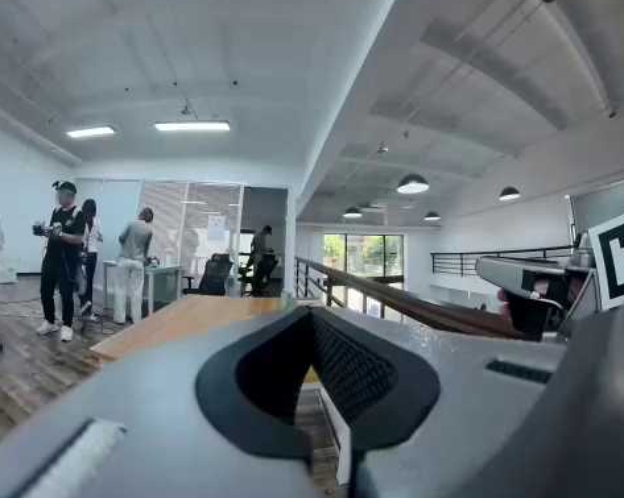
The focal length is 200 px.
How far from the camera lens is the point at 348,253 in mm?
6776

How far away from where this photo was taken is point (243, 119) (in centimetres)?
301.3

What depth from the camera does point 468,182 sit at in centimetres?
509.2

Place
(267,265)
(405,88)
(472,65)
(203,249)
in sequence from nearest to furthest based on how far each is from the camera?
1. (472,65)
2. (405,88)
3. (203,249)
4. (267,265)

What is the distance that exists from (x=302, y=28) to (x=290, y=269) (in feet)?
12.038

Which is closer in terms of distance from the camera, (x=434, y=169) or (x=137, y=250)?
(x=137, y=250)

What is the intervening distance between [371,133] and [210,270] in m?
3.958

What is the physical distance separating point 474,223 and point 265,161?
6.253 metres

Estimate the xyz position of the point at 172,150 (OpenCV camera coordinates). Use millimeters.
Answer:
(-2846, -1869, 3168)

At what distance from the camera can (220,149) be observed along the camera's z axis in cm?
336.7

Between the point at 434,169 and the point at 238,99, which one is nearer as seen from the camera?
the point at 238,99

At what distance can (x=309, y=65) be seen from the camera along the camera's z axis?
200.7 centimetres

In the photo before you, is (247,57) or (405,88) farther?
(405,88)

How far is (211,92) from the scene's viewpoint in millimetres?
2294

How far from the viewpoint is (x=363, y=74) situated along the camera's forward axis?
0.837 meters

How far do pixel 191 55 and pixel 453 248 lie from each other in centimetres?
824.4

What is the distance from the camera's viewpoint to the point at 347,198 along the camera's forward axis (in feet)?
21.378

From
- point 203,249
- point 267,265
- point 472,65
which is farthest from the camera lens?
point 267,265

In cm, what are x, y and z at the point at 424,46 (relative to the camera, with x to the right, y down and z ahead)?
(140.4, -236.7, 143.5)

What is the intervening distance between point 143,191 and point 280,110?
10.117 feet

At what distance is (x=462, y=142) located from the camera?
3.404m

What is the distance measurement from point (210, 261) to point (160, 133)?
115.36 inches

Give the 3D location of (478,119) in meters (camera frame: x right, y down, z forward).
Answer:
(3.296, -2.364, 2.653)
